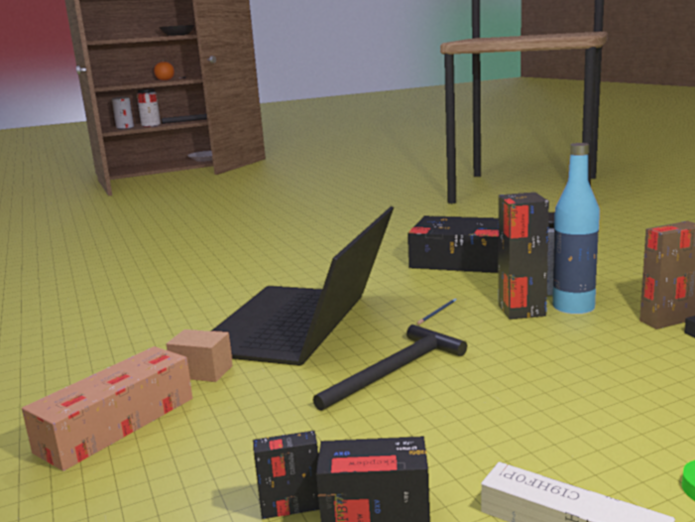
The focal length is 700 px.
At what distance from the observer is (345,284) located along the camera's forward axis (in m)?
1.196

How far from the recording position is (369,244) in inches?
49.17

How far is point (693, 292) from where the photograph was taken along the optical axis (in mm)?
1183

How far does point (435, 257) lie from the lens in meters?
1.527

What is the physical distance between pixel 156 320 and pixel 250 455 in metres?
0.539

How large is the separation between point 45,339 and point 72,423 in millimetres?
464

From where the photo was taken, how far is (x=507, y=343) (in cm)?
116.6

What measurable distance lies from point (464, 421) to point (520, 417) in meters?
0.076

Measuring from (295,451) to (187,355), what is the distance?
1.296 ft

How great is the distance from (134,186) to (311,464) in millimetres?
2085

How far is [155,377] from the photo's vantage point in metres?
0.999

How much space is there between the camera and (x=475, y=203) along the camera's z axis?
206.8 cm

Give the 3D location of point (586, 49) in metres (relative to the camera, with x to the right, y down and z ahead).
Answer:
(0.626, -0.554, 1.818)

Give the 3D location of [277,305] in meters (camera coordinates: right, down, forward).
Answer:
(-0.137, 0.086, 1.370)

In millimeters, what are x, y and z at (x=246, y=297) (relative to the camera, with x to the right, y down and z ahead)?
(-209, 75, 1456)

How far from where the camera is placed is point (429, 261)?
1.535 m

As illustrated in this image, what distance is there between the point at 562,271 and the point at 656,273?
161 millimetres

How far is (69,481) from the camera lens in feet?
2.899
